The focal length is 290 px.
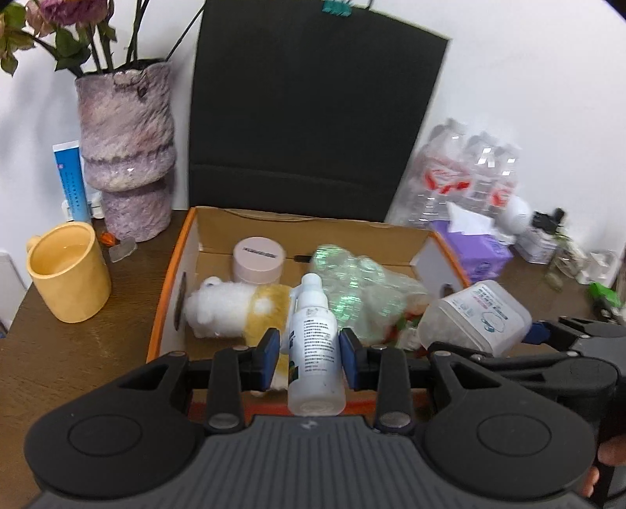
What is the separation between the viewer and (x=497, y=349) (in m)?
0.154

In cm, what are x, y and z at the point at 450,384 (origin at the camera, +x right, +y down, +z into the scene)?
(4.0, 3.4, 7.2)

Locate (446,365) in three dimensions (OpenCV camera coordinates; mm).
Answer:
(45, 33, 85)

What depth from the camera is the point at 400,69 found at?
239mm

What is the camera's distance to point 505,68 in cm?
32.2

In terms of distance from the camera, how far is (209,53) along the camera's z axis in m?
0.213

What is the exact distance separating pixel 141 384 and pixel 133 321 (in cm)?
24.7

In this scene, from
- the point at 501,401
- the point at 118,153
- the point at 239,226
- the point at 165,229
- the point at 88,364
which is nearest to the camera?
the point at 501,401

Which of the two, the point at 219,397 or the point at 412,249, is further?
the point at 412,249

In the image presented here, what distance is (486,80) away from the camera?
0.343 meters

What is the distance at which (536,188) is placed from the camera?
19.67 inches

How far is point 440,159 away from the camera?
393 millimetres

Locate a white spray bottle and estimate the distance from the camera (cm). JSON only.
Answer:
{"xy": [313, 345], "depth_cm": 13.5}

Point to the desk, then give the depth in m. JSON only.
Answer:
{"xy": [78, 352], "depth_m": 0.226}

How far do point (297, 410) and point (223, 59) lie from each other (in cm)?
28.9

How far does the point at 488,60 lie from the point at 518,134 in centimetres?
16.5

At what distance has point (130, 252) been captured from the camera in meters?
0.343

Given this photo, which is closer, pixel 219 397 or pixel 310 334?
pixel 219 397

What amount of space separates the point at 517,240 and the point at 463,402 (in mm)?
696
